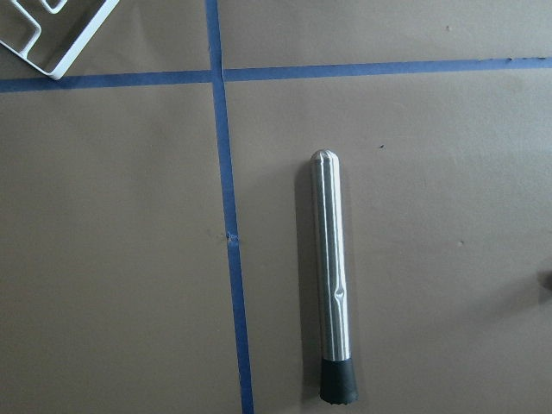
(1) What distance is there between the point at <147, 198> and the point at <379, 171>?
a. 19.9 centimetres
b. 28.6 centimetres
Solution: a. 19.9 centimetres
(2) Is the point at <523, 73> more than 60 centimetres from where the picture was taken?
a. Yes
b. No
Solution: b. No
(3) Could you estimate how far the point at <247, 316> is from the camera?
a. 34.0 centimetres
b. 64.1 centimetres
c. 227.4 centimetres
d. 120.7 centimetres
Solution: a. 34.0 centimetres
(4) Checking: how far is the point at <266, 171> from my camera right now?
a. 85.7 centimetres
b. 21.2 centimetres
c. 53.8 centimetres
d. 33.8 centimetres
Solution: d. 33.8 centimetres
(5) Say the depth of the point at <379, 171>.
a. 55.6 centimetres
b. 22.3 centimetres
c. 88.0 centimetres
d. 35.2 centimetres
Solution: d. 35.2 centimetres
